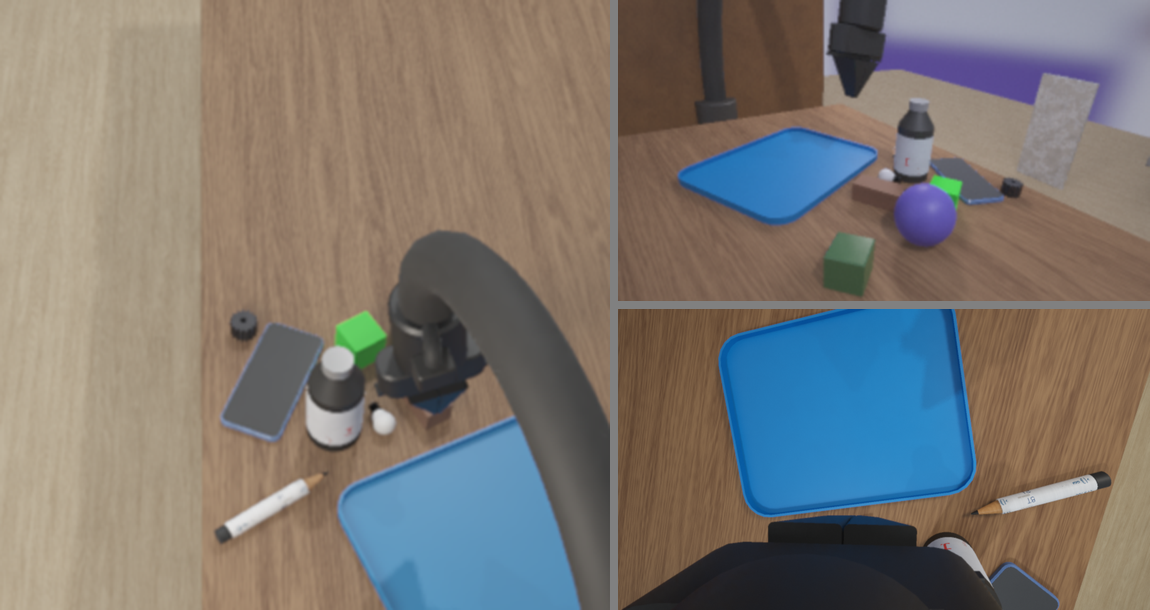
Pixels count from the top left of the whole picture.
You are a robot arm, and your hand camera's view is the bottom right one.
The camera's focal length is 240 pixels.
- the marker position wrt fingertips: 178 millimeters right / 3 millimeters up / 88 millimeters forward.
